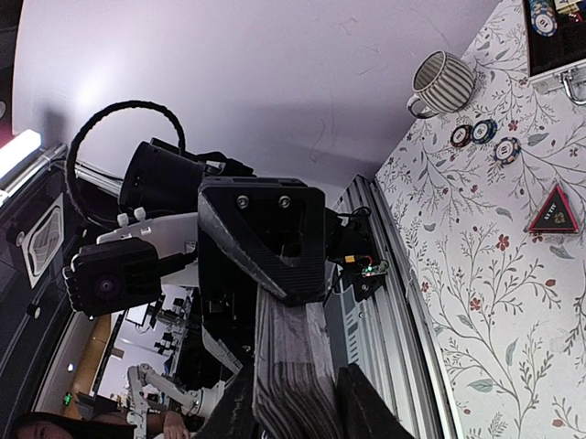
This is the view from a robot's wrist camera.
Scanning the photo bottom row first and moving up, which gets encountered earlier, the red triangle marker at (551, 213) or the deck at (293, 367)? the deck
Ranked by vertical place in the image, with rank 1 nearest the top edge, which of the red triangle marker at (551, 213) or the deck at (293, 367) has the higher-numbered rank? the deck
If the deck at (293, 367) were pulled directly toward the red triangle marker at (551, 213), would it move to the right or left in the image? right
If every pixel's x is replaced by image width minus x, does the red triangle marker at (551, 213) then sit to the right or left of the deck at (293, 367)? left
